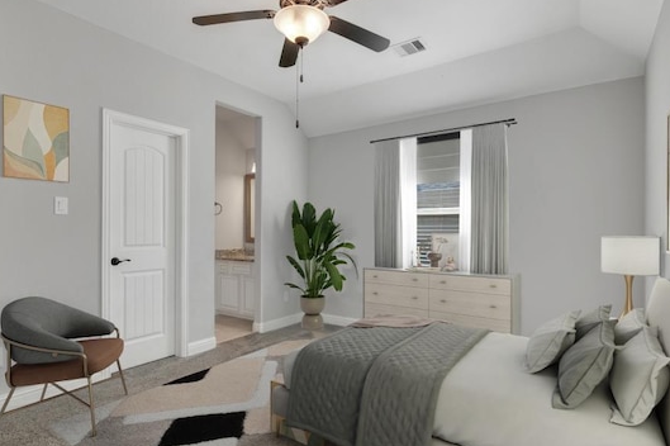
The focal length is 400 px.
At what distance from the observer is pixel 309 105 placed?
4.98 metres

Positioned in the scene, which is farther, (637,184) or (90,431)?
(637,184)

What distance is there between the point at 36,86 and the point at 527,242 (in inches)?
171

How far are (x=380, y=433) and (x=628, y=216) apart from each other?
3.09 m

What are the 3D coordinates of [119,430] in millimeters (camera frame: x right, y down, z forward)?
(-1286, 1236, 2321)

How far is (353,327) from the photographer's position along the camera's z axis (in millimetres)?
2697

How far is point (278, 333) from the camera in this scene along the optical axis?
4616 mm

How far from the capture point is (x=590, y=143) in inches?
147

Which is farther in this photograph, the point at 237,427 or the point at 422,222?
the point at 422,222

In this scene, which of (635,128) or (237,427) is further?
(635,128)

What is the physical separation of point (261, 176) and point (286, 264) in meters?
1.16

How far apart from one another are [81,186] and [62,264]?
60cm

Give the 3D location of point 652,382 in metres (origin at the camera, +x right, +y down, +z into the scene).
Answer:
(1.14, 0.57, 1.47)

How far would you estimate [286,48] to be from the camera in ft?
8.45

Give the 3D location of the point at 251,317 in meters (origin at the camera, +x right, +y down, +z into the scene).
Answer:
(-1.11, 1.25, 5.24)

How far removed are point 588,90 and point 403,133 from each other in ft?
5.98

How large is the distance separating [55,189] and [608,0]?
13.1 feet

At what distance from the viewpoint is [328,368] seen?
206 centimetres

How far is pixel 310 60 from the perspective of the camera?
3775mm

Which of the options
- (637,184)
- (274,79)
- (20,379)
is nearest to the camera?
(20,379)

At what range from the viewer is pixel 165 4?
2855 mm

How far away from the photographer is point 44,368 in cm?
222

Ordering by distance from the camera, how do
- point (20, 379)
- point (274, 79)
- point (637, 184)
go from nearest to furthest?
point (20, 379) < point (637, 184) < point (274, 79)
